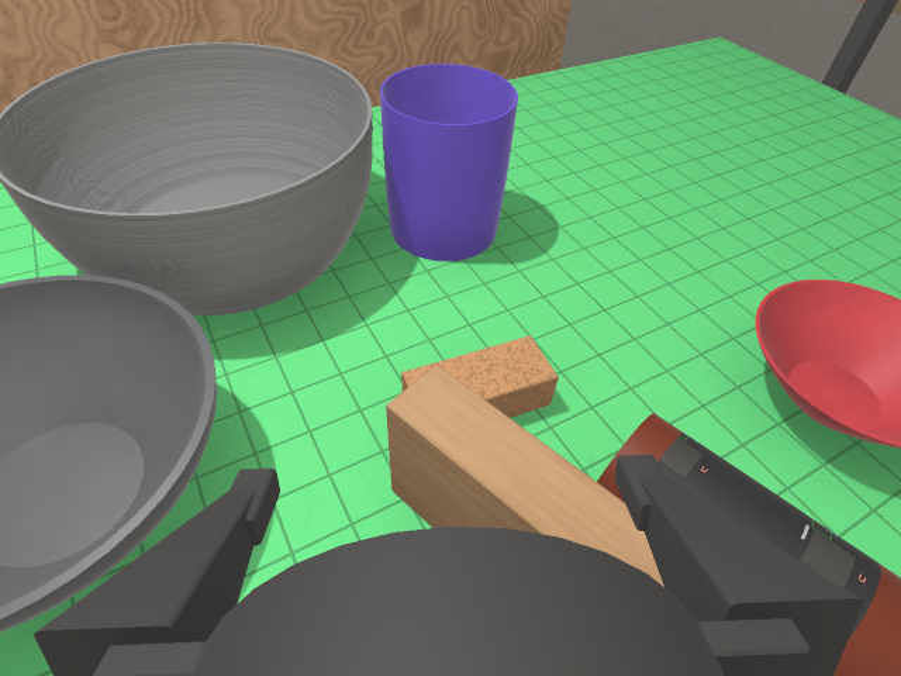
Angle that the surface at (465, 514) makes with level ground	90°
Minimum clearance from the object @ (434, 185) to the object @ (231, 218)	6 mm
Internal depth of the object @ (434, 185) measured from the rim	103 mm
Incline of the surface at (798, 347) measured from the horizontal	45°
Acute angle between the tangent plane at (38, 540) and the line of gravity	90°
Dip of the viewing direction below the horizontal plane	48°
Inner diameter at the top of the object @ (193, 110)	214 mm
